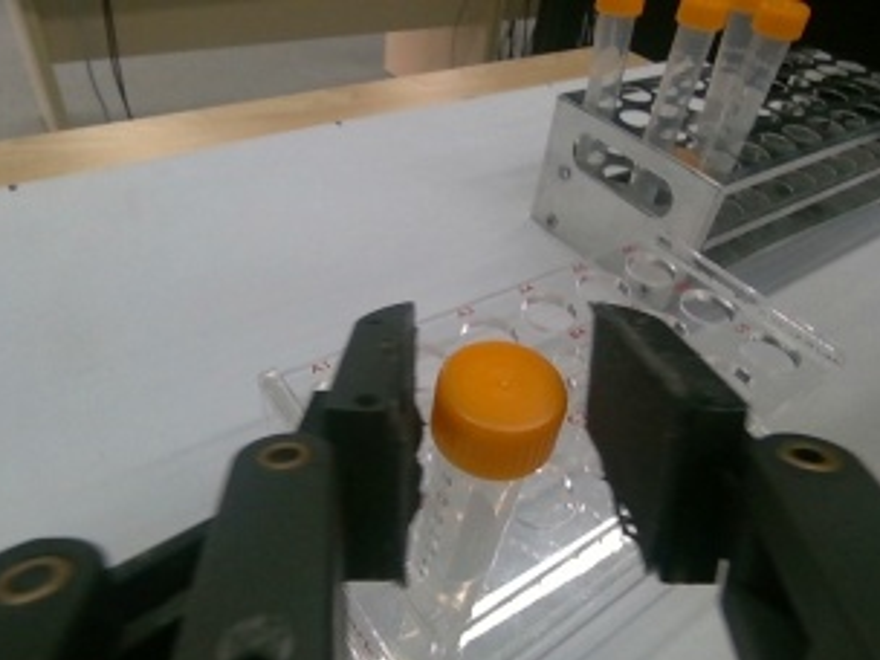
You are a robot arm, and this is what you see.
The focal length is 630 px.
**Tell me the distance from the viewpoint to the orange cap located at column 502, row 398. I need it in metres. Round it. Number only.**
0.08

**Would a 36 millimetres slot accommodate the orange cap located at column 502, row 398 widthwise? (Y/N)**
Y

